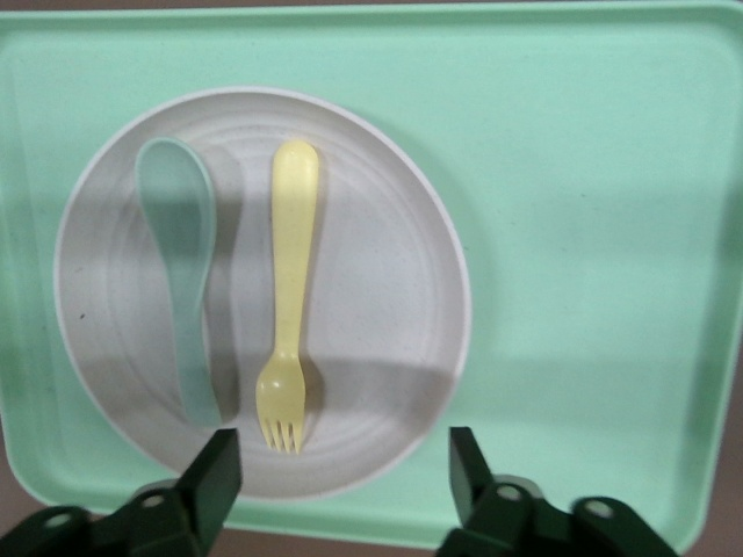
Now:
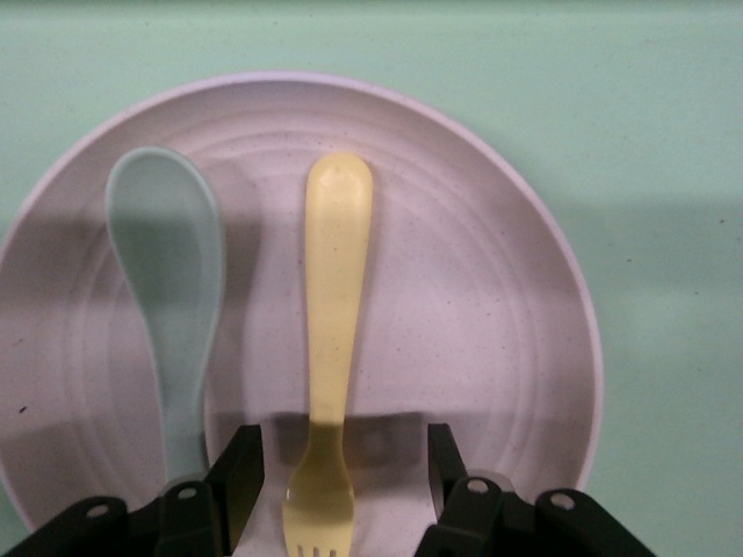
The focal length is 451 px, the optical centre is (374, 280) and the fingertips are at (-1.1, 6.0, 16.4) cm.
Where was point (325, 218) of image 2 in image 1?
[285, 188]
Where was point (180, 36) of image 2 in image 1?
[186, 53]
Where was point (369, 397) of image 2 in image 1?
[319, 317]
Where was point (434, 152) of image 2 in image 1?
[360, 141]
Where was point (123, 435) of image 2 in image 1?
[149, 339]
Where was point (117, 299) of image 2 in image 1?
[143, 243]
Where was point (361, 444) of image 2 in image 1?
[312, 350]
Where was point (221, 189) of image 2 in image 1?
[214, 166]
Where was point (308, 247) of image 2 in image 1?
[274, 208]
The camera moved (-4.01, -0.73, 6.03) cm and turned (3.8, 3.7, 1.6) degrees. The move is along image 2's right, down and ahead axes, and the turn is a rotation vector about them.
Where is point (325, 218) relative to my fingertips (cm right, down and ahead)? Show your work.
Same point in image 1: (285, 188)
Lens distortion: small
Corrected for the turn = (285, 188) rotated by (-3.8, -3.7, -1.6) degrees = (253, 221)
Disparity in x = 253 − 325 = -72 px
Pixels from centre = 253 − 374 = -121 px
Depth = (focal length × move right − pixels from centre × move ahead) / disparity = (451 × (-4.01) − (-121) × 6.03) / (-72) = (-1808.51 − (-729.63)) / (-72) = -1078.88 / (-72) = 15.0 cm
Right of the camera = (x − centre x) × depth / focal length = (325 − 374) × 15.0 / 451 = -1.6 cm
Down from the camera = (y − centre y) × depth / focal length = (218 − 280) × 15.0 / 451 = -2.1 cm
From the fingertips = (right, down, depth) − fingertips = (-1.6, -2.1, 15.0) − (-1.1, 6.0, 16.4) = (-0.5, -8.1, -1.4) cm
Between the fingers? no
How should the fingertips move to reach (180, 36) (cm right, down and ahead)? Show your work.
Same point in image 1: (186, 53)
Lens distortion: small
Corrected for the turn = (186, 53) rotated by (-3.8, -3.7, -1.6) degrees = (151, 89)
Disparity in y = 89 − 36 = 53 px
Pixels from centre = 89 − 280 = -191 px
Depth = (focal length × move down − pixels from centre × move ahead) / disparity = (451 × (-0.73) − (-191) × 6.03) / 53 = (-329.23 − (-1151.73)) / 53 = 822.5 / 53 = 15.5 cm
Right of the camera ≈ -6.8 cm
Down from the camera ≈ -8.5 cm
From the fingertips = (right, down, depth) − fingertips = (-6.8, -8.5, 15.5) − (-1.1, 6.0, 16.4) = (-5.7, -14.5, -0.9) cm
Between the fingers? no
